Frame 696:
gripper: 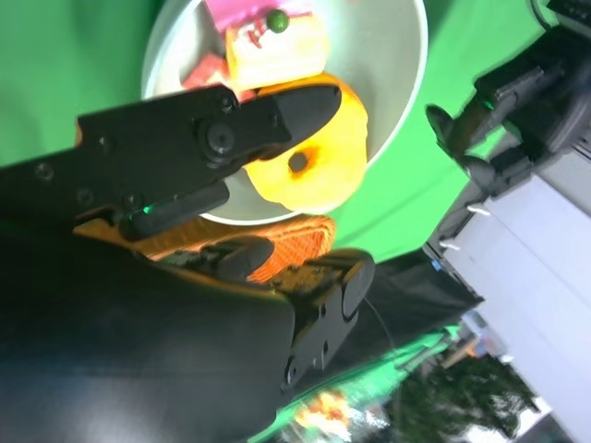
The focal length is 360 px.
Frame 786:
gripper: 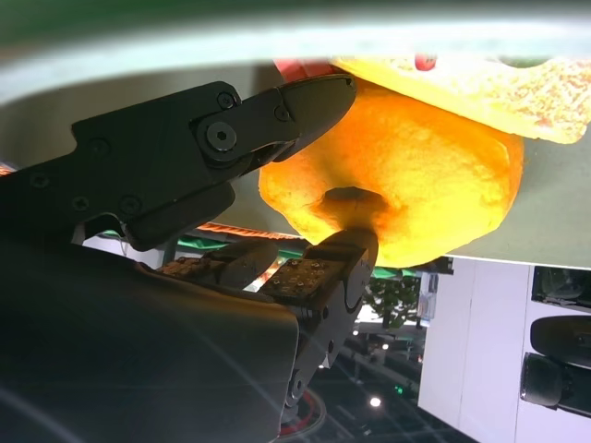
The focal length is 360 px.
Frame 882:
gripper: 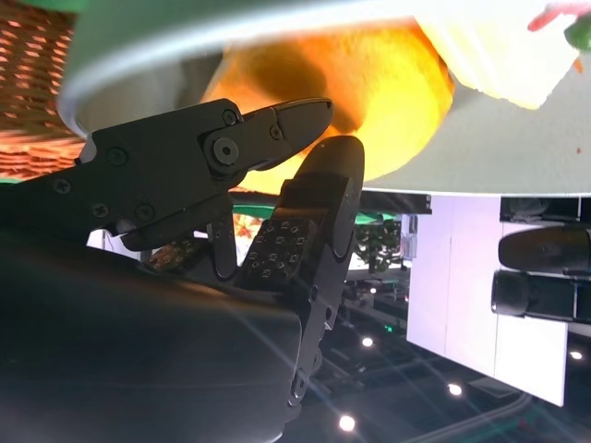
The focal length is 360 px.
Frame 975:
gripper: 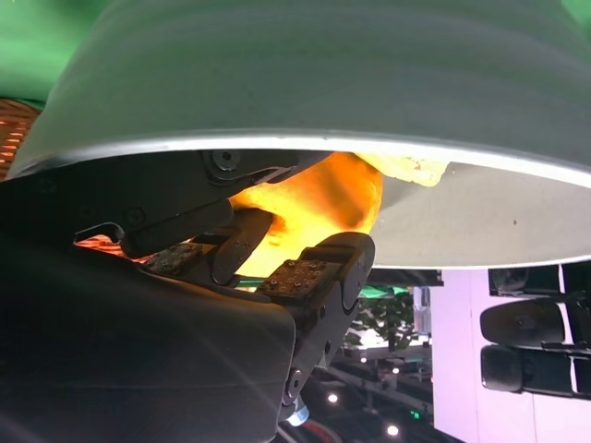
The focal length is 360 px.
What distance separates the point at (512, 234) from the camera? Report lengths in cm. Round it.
15
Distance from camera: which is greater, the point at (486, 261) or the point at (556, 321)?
point at (556, 321)
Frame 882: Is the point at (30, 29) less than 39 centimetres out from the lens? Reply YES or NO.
YES
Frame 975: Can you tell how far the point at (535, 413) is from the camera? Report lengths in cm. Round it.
196
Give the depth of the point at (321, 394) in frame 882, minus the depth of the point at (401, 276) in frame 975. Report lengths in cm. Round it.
324
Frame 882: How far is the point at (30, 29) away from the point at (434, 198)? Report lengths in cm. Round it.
272
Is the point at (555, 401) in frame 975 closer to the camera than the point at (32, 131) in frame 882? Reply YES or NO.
NO
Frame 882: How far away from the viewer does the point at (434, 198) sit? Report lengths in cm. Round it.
265
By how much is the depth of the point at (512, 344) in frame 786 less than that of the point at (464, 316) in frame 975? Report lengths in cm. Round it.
33
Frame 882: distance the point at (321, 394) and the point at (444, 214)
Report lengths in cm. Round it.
289
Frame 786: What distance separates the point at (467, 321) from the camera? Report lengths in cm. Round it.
240
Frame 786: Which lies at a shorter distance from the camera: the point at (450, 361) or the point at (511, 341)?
point at (511, 341)
